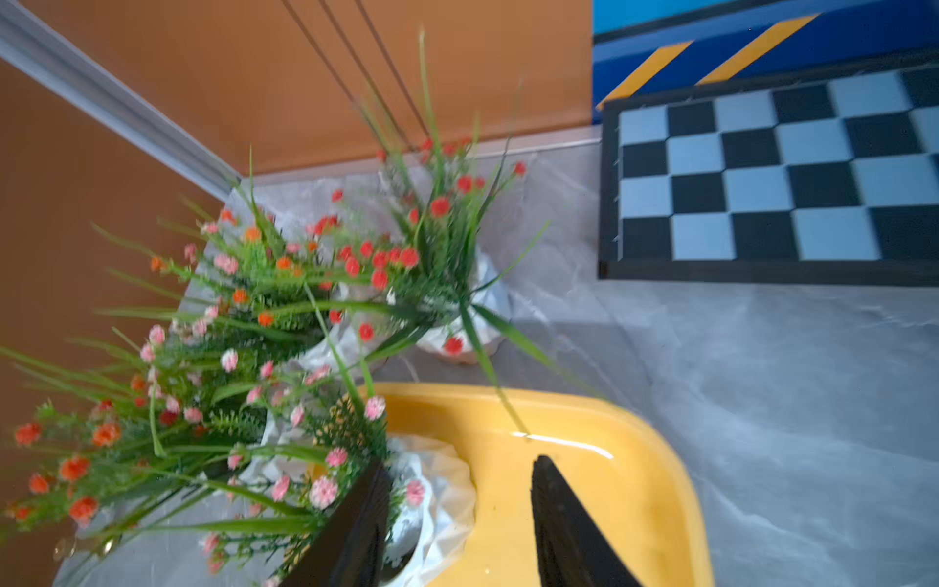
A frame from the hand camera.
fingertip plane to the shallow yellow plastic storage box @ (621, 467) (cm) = 9.1
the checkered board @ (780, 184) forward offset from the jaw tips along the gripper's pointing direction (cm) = 18.0
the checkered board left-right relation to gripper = right
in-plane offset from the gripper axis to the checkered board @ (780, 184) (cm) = right 22.8 and up 4.4
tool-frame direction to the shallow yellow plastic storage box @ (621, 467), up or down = down
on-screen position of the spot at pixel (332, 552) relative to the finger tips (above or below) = below
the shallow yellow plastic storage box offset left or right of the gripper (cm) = right 11.1
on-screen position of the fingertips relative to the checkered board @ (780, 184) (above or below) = below
